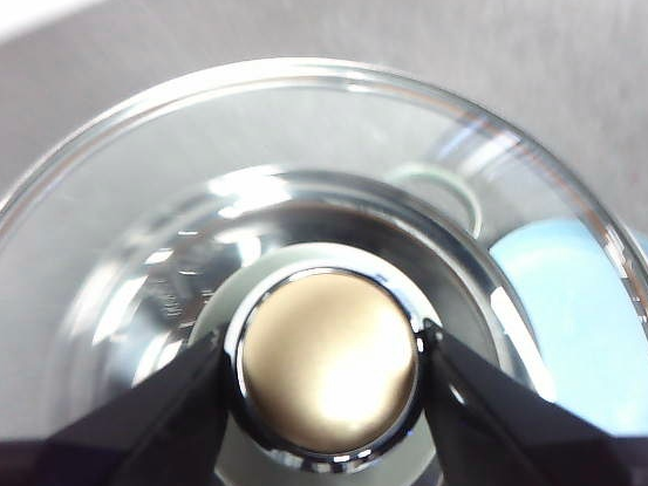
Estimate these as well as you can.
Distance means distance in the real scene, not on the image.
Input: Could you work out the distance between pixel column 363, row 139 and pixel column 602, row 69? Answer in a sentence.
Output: Measured in 3D, the distance from pixel column 363, row 139 to pixel column 602, row 69 is 29.5 centimeters.
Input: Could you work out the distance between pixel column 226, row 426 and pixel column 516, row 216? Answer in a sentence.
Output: Measured in 3D, the distance from pixel column 226, row 426 to pixel column 516, row 216 is 40.6 centimeters.
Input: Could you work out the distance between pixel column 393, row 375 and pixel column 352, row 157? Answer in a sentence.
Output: Measured in 3D, the distance from pixel column 393, row 375 to pixel column 352, row 157 is 39.0 centimeters.
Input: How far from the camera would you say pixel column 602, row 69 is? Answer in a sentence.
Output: Pixel column 602, row 69 has a depth from the camera of 57.6 centimeters.
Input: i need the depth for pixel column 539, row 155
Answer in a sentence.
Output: Relative to the camera, pixel column 539, row 155 sits at a depth of 19.6 centimeters.
